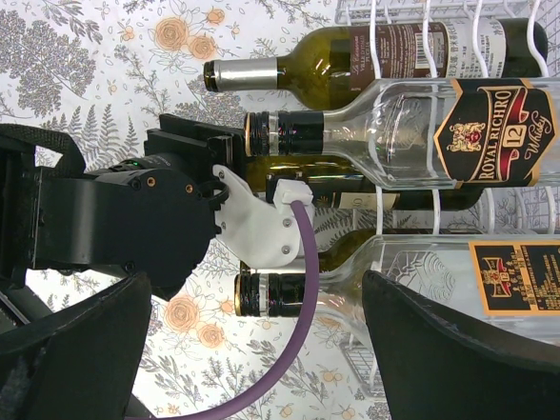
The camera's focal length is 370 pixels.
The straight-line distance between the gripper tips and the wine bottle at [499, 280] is 154 mm.
